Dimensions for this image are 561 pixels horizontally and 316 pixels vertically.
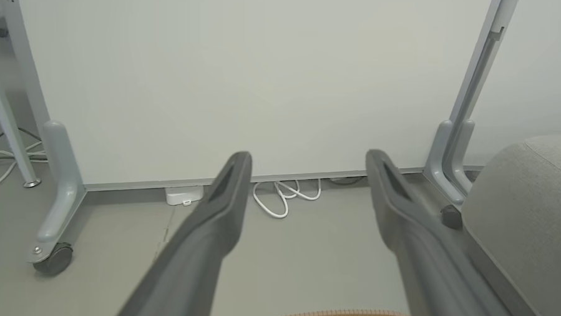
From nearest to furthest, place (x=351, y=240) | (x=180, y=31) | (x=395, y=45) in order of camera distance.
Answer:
(x=180, y=31), (x=395, y=45), (x=351, y=240)

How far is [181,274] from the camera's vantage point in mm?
71

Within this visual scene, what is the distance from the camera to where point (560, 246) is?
422mm

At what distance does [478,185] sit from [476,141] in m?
0.340

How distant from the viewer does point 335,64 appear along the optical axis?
2.223 feet

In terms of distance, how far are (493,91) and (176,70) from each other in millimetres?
820

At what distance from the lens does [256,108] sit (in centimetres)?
71.6

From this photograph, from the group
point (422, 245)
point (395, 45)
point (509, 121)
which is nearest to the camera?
point (422, 245)

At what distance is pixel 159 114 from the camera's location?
0.695 metres

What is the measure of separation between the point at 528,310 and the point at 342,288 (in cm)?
33.9

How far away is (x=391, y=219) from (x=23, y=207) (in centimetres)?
99.4

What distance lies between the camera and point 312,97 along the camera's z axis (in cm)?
71.6

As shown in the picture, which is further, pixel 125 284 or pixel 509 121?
pixel 509 121

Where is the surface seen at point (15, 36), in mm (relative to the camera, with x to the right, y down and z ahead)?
(-483, -222, 576)

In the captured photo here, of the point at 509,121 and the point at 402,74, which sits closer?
the point at 402,74

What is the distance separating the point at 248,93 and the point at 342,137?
0.887ft

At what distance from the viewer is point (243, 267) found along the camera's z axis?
2.248ft

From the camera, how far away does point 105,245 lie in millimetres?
722

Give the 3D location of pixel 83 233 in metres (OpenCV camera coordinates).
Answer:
(-0.444, 0.171, 0.747)

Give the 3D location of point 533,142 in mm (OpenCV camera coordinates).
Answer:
(494, -29, 530)

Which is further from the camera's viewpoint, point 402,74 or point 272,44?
point 402,74

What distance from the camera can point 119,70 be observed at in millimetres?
633

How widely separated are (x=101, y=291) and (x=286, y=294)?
1.172 feet
